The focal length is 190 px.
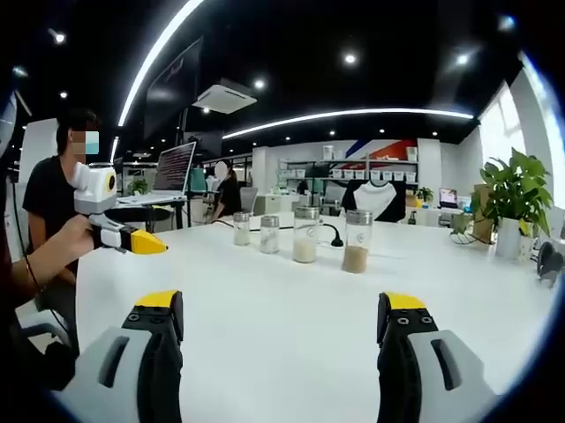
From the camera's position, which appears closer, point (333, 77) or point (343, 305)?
point (343, 305)

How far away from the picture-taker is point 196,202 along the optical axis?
87.40 inches

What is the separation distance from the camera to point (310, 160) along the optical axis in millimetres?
5404

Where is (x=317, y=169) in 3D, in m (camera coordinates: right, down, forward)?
(0.817, -0.928, 3.965)

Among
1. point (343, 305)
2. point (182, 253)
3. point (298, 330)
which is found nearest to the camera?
point (298, 330)

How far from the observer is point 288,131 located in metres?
5.410

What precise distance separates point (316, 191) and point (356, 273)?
3814 mm

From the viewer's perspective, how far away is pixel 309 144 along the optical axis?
17.893 feet

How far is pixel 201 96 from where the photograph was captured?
2.582m

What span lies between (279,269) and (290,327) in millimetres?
177

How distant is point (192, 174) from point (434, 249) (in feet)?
6.790

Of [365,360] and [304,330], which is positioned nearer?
[365,360]

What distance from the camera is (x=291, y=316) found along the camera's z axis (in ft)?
0.701

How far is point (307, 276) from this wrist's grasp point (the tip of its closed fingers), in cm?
22.1

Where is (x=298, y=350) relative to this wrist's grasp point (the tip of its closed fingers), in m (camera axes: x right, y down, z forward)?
(0.008, 0.088, 0.025)

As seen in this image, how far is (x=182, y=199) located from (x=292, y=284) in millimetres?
593

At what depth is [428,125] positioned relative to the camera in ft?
11.001

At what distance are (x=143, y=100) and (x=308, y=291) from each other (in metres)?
4.311

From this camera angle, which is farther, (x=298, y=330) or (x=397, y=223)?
(x=397, y=223)

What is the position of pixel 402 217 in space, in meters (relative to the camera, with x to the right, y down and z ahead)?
(0.692, 0.031, 0.894)

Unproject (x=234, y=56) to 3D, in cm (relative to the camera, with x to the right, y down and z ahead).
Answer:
(-67.6, -229.8, 197.9)

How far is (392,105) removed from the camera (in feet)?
10.049

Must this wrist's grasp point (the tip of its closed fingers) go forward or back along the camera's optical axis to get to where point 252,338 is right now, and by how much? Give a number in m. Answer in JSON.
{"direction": "forward", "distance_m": 0.041}

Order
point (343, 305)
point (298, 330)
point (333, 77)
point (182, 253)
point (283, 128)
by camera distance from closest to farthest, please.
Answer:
point (298, 330) < point (343, 305) < point (182, 253) < point (333, 77) < point (283, 128)

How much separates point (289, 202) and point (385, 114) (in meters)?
3.307

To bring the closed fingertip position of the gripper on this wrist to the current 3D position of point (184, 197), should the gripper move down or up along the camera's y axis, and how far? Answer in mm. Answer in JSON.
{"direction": "up", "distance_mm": 113}

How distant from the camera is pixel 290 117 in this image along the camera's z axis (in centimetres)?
426.0
